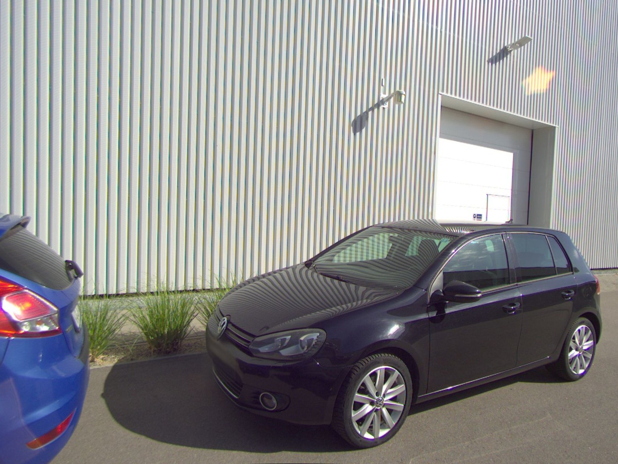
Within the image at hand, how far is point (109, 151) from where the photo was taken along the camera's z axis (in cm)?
564

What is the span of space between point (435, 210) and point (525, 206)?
4.13m

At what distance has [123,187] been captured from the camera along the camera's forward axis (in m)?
5.80

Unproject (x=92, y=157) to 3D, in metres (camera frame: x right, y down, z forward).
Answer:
(-3.23, -1.06, 5.58)

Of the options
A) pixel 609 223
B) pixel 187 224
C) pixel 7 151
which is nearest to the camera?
pixel 7 151

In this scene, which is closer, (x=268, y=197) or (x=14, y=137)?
(x=14, y=137)

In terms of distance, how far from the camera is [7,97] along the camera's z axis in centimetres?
504

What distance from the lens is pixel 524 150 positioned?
12.3 m

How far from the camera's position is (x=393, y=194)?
8.67 metres

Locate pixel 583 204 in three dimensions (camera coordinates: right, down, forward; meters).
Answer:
(9.12, -0.88, 12.99)

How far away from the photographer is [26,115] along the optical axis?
16.8ft

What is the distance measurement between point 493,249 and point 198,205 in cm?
466

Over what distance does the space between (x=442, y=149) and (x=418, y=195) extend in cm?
217

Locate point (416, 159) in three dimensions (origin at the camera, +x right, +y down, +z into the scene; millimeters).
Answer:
(2510, -1614, 8982)

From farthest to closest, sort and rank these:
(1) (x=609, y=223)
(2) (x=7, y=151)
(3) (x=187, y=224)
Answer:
(1) (x=609, y=223) → (3) (x=187, y=224) → (2) (x=7, y=151)

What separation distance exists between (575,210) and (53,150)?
14451mm

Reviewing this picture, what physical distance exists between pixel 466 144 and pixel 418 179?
9.33 ft

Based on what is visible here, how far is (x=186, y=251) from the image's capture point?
6.32m

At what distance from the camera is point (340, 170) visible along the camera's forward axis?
7.89 m

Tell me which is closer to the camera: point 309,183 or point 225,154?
point 225,154

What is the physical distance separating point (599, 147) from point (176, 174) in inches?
560

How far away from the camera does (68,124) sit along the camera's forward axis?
213 inches

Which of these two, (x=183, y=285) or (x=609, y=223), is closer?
(x=183, y=285)
